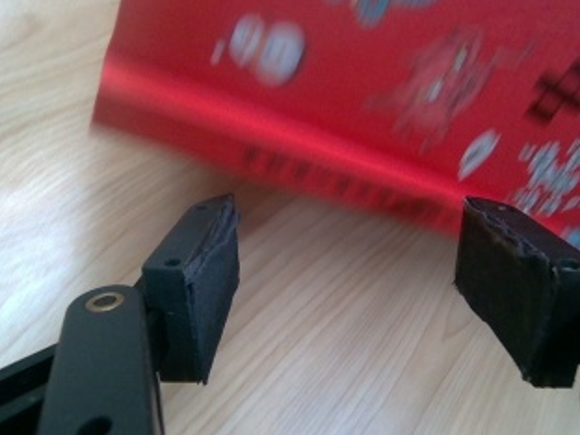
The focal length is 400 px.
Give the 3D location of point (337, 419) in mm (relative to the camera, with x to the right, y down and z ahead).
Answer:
(19, 81, 161)

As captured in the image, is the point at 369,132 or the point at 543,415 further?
the point at 543,415

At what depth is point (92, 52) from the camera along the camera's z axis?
0.569 ft

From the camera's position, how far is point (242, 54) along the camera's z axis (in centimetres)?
9.9

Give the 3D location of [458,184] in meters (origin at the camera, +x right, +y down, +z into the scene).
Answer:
(0.051, -0.010, 0.120)

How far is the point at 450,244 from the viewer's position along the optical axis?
237 millimetres

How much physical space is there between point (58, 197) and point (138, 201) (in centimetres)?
2.6

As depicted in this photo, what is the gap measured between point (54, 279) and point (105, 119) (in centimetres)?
6.5

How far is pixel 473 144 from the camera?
0.392 feet

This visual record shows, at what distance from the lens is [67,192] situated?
0.15m

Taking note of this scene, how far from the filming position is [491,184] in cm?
12.5

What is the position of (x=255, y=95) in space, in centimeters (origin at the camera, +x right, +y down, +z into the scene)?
(-0.9, -3.3, 11.1)

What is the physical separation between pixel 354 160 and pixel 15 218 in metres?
0.11

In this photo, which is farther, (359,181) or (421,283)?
(421,283)

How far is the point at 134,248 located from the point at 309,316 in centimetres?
7.6

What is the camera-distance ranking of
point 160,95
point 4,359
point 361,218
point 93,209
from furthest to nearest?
point 361,218
point 93,209
point 4,359
point 160,95

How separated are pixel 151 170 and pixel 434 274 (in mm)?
154

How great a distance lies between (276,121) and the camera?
113mm

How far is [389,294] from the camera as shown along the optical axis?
0.20 metres

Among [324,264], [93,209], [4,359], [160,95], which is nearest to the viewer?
[160,95]

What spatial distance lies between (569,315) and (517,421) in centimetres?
19.1

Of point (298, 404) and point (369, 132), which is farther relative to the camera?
point (298, 404)

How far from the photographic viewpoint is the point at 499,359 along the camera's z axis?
0.22m
